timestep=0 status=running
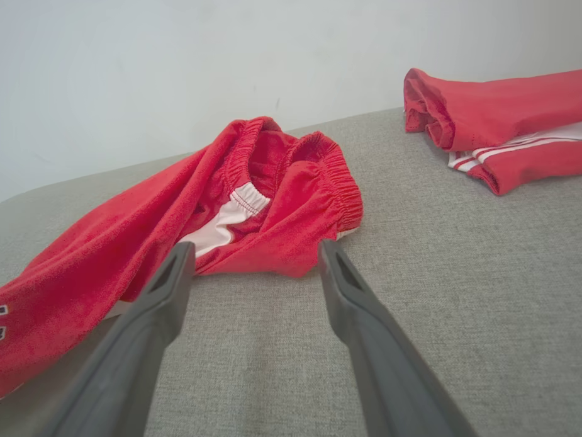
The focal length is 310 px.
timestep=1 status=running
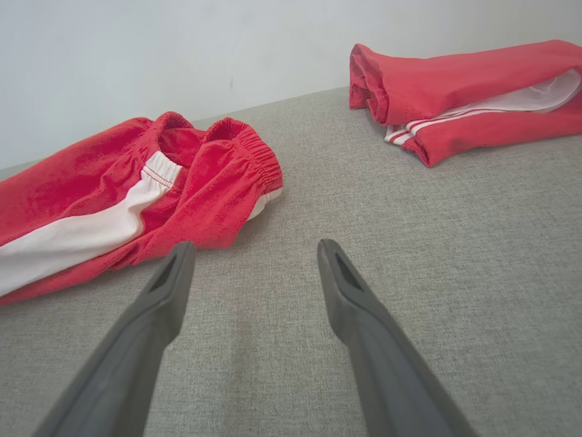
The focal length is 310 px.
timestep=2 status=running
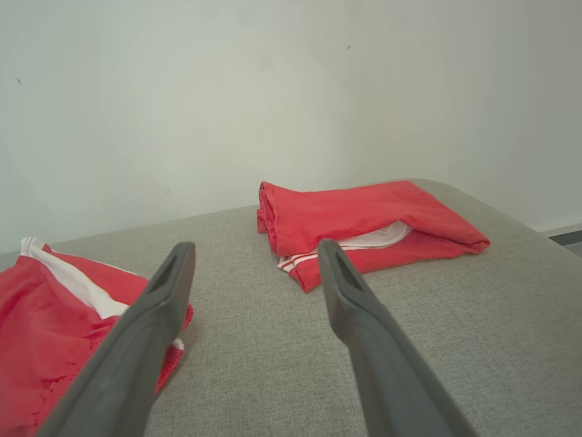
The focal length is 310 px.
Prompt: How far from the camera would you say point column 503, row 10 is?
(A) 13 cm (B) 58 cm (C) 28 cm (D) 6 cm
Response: (B) 58 cm

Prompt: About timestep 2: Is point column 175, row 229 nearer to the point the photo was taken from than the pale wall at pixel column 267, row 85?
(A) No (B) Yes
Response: (B) Yes

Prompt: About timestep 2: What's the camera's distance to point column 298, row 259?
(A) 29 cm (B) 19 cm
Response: (A) 29 cm

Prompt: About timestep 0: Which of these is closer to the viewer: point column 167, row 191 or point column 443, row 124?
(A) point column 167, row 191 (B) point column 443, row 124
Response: (A) point column 167, row 191

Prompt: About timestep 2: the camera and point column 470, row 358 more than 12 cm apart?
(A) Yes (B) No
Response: (A) Yes

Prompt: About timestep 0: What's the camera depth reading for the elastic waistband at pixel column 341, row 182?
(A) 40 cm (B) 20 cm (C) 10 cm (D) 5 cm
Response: (B) 20 cm

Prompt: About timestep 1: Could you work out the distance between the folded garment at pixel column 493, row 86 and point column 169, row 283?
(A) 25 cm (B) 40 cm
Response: (A) 25 cm

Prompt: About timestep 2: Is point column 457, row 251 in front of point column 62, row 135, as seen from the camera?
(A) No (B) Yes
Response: (B) Yes

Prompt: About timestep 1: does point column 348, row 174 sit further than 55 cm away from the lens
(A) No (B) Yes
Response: (A) No

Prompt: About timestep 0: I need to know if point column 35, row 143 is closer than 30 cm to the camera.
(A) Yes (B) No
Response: (B) No

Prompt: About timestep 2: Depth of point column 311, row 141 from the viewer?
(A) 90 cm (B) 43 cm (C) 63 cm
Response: (C) 63 cm

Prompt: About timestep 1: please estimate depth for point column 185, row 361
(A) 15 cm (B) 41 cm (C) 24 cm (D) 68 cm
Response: (A) 15 cm

